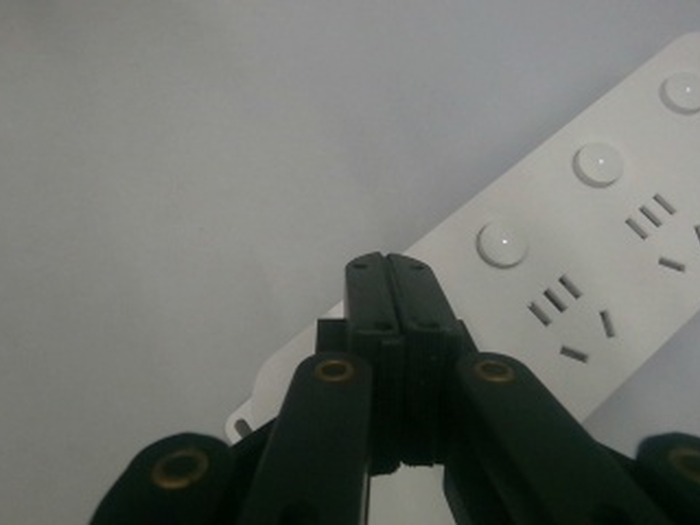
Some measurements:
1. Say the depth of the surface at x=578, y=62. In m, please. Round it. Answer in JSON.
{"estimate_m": 0.20}
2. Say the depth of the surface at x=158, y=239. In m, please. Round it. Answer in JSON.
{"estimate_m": 0.17}
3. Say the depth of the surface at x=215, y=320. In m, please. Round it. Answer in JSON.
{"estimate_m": 0.16}
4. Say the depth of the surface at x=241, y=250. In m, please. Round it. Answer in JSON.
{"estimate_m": 0.17}
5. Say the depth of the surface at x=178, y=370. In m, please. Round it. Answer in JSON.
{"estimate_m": 0.16}
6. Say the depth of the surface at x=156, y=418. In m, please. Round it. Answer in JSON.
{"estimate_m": 0.15}
